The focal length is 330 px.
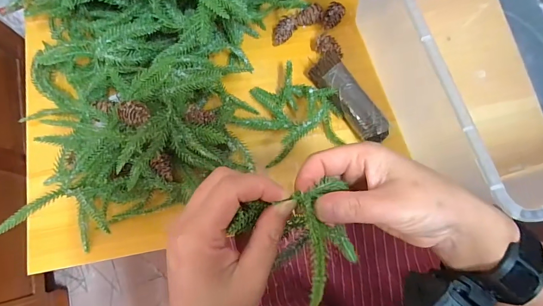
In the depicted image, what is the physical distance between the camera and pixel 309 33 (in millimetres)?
411

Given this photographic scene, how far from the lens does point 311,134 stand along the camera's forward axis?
14.73 inches

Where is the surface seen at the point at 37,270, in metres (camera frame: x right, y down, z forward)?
(-0.243, 0.122, 0.344)

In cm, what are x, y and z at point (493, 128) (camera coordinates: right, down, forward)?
(26.9, -2.9, 40.1)

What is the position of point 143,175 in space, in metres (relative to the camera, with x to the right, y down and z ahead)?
(-0.126, 0.022, 0.327)

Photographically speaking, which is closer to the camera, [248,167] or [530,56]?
[248,167]

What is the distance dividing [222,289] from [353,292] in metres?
0.262

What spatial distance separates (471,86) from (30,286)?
87.2 centimetres

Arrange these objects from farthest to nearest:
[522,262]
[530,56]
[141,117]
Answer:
[530,56] → [141,117] → [522,262]

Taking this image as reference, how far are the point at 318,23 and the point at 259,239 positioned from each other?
12.19 inches

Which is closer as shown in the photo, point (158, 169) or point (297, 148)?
point (158, 169)

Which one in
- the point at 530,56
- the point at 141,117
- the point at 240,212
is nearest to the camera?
the point at 240,212

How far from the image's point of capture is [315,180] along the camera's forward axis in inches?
8.66

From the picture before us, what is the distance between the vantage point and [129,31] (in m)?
0.331

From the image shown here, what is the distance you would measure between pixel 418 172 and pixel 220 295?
141mm

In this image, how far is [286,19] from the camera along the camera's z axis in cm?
39.5

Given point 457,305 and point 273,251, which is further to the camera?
point 457,305

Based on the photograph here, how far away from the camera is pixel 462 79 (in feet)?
1.361

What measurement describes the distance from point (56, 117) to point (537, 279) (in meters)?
0.466

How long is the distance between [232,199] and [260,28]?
293 mm

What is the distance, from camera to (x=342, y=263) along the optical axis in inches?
15.96

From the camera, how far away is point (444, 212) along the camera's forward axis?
8.07 inches

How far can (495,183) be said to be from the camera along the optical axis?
0.741 ft
